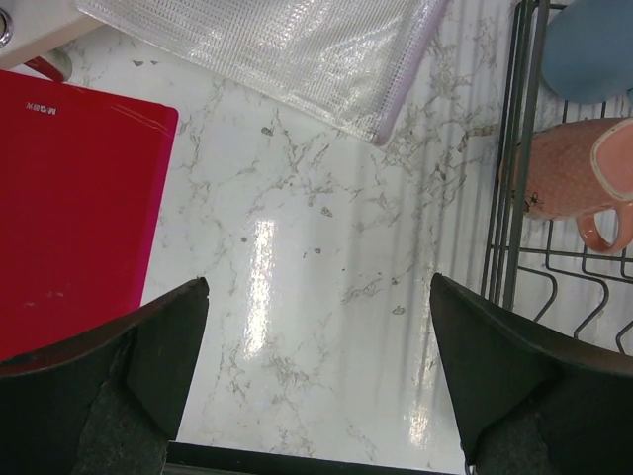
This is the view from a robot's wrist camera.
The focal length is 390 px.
What distance separates the spot at (587, 314) from the camera? (in cm) Answer in JSON.
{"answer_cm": 32.8}
What depth does the camera see the spot at (154, 38) at? (in cm) Answer in JSON.
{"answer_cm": 26.9}
Give me the depth of the spot at (493, 375). (in cm) Answer in JSON.
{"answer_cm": 9.4}
Give me the range from the camera to the spot at (322, 298). (in cm) Answer in JSON.
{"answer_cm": 33.3}
I'd like the distance from the camera to the spot at (56, 313). (in cm) Answer in JSON.
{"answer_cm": 33.6}
Estimate how far from the lens the spot at (268, 66) is. (in cm) Answer in JSON.
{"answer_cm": 28.9}
Guess how far the spot at (121, 447) is from the lens. (in cm) Answer in JSON.
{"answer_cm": 8.6}
I want to know how far the spot at (121, 447) is from the spot at (587, 314). (in cm) Answer in JSON.
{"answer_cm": 36.4}
